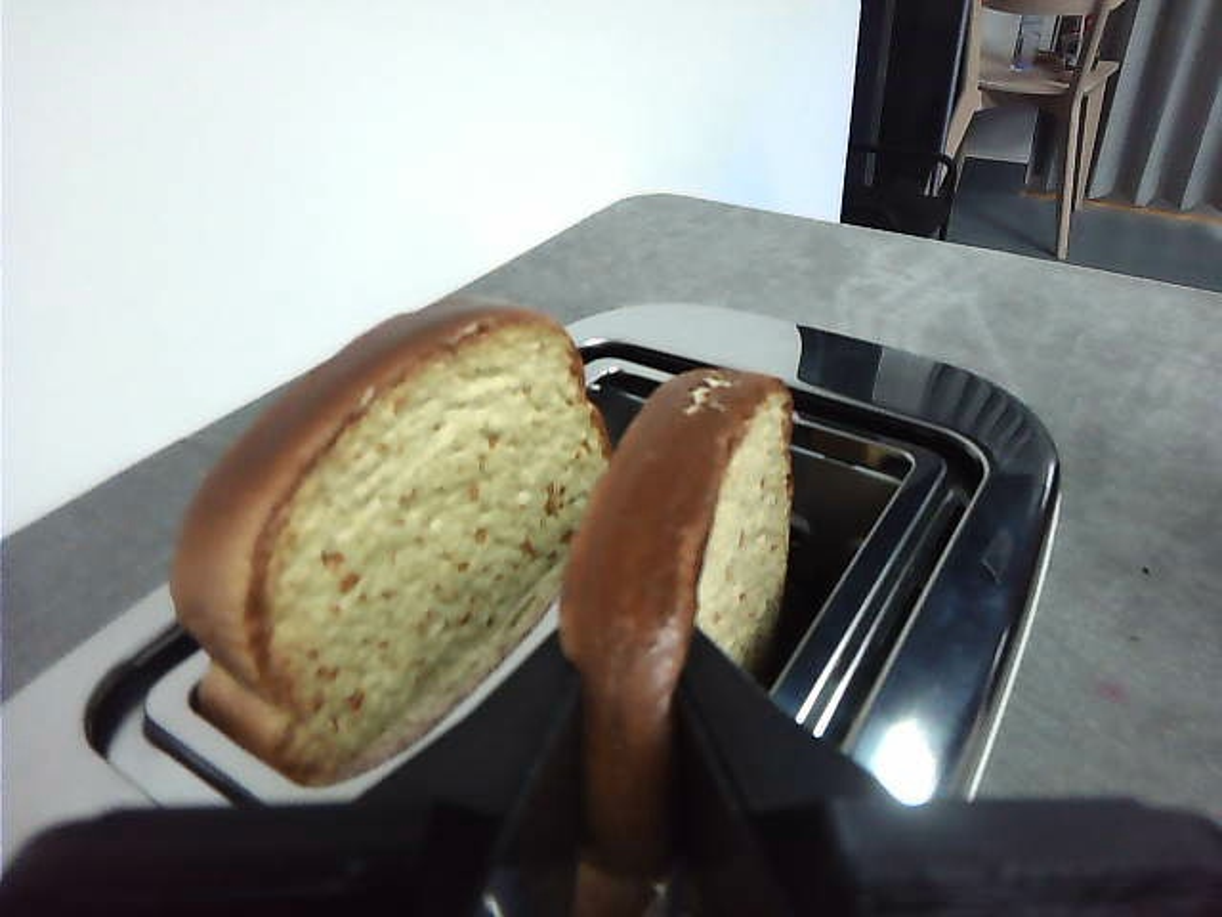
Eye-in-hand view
the bread at (375, 543) distance from viewpoint	0.163 m
the bread at (375, 543) overall length	0.104 m
estimated width of the bread at (375, 543)	0.066 m
